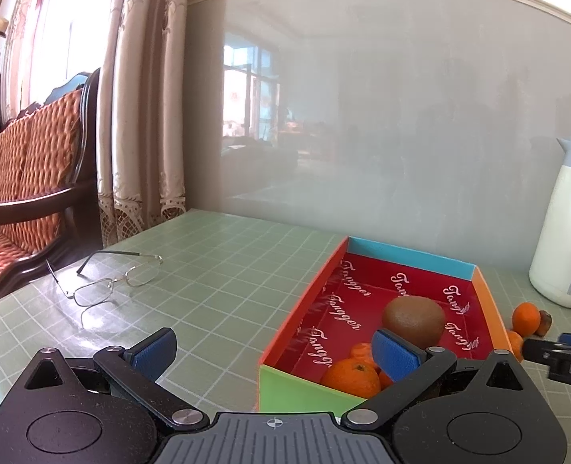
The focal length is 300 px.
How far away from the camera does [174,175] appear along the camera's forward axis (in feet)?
2.02

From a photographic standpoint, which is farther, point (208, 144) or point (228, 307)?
point (208, 144)

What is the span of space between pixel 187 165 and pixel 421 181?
51.0 cm

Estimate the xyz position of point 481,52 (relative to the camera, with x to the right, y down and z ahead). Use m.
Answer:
(0.342, -0.324, 0.369)

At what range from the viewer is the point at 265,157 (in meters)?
0.59

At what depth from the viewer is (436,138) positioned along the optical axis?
0.45 m

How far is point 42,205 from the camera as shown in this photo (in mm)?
487

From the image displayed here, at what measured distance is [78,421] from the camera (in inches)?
1.76

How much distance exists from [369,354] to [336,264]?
0.12 metres

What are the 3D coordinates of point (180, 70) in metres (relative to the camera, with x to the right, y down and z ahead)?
(-0.220, -0.354, 0.550)

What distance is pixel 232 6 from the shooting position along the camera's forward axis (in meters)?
0.52

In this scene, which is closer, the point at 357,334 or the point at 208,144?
the point at 357,334

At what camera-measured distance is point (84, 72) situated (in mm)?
665

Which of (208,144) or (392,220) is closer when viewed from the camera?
(392,220)

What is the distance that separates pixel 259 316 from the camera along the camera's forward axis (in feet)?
0.93

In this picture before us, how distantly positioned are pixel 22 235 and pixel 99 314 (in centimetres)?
90.2

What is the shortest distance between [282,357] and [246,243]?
0.29 meters

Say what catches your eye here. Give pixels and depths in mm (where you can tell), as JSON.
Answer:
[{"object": "cream thermos jug", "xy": [564, 231]}, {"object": "green grid tablecloth", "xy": [216, 263], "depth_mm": 386}, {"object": "kiwi", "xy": [413, 319], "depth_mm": 229}, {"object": "wooden sofa", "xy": [23, 174]}, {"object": "red-lined cardboard box", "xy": [302, 303], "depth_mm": 212}]
